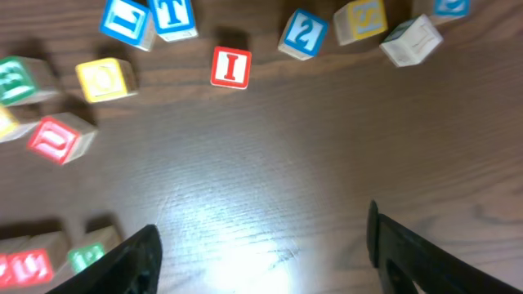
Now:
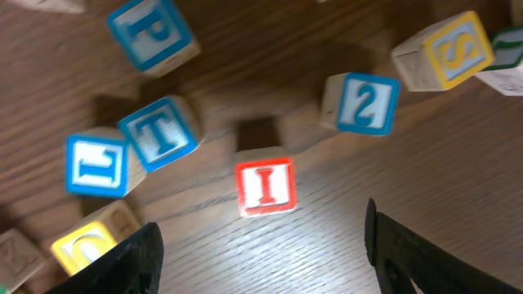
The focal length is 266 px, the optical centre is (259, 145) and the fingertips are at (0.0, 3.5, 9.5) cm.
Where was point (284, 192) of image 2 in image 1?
[241, 75]
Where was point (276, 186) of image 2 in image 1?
[237, 69]
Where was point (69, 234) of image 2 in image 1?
[92, 62]
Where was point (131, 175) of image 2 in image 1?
[146, 33]
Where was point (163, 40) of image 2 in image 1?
out of view
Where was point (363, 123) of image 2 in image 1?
[301, 44]
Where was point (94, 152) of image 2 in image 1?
[125, 9]
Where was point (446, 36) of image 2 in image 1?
[362, 5]
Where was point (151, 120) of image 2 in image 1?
[169, 0]
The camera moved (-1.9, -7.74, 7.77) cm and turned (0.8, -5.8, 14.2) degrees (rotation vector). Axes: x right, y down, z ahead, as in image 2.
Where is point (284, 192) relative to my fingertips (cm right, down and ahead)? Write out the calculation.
Same point in image 1: (241, 75)
Lens distortion: small
With the camera's turn undone = (241, 75) rotated by (-0.8, 5.8, -14.2) degrees = (252, 82)
Shift in y = 82 - 192 = -110 px
Pixels from centre = 82 - 145 = -63 px
Depth = (focal length * move down - pixels from centre * move ahead) / shift = (266 * (-7.74) - (-63) * 7.77) / (-110) = (-2058.84 - (-489.51)) / (-110) = -1569.33 / (-110) = 14.3 cm
Right of the camera = (x - centre x) * depth / focal length = (284 - 259) * 14.3 / 266 = 1.3 cm
Down from the camera = (y - centre y) * depth / focal length = (192 - 145) * 14.3 / 266 = 2.5 cm
From the fingertips = (right, down, depth) - fingertips = (1.3, 2.5, 14.3) - (0.0, 3.5, 9.5) = (1.3, -1.0, 4.8) cm
Between the fingers? no
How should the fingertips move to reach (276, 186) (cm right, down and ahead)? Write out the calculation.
Same point in image 1: (237, 69)
Lens distortion: small
With the camera's turn undone = (237, 69) rotated by (-0.8, 5.8, -14.2) degrees = (246, 78)
Shift in y = 78 - 186 = -108 px
Pixels from centre = 78 - 145 = -67 px
Depth = (focal length * move down - pixels from centre * move ahead) / shift = (266 * (-7.74) - (-67) * 7.77) / (-108) = (-2058.84 - (-520.59)) / (-108) = -1538.25 / (-108) = 14.2 cm
Right of the camera = (x - centre x) * depth / focal length = (276 - 259) * 14.2 / 266 = 0.9 cm
Down from the camera = (y - centre y) * depth / focal length = (186 - 145) * 14.2 / 266 = 2.2 cm
From the fingertips = (right, down, depth) - fingertips = (0.9, 2.2, 14.2) - (0.0, 3.5, 9.5) = (0.9, -1.3, 4.7) cm
Between the fingers? no
